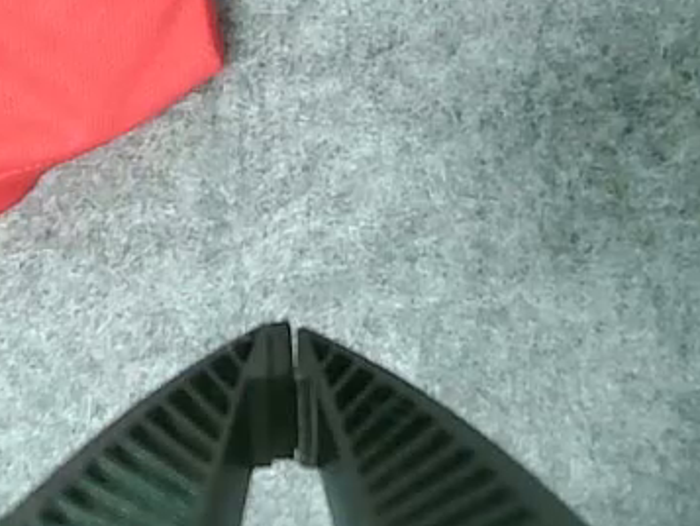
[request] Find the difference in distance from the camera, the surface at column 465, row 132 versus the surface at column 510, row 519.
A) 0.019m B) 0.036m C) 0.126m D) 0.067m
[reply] C) 0.126m
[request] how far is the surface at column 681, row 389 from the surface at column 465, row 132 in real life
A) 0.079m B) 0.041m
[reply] A) 0.079m
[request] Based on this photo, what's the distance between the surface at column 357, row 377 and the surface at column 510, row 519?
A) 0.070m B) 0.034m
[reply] B) 0.034m
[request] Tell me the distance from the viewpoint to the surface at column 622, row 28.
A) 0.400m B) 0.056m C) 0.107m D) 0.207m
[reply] D) 0.207m
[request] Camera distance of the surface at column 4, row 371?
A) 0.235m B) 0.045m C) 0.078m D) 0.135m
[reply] A) 0.235m
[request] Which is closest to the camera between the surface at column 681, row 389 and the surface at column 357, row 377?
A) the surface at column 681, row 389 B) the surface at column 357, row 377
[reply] B) the surface at column 357, row 377
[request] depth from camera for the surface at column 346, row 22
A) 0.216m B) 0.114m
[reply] A) 0.216m
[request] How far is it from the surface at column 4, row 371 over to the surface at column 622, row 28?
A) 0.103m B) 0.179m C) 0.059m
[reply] B) 0.179m
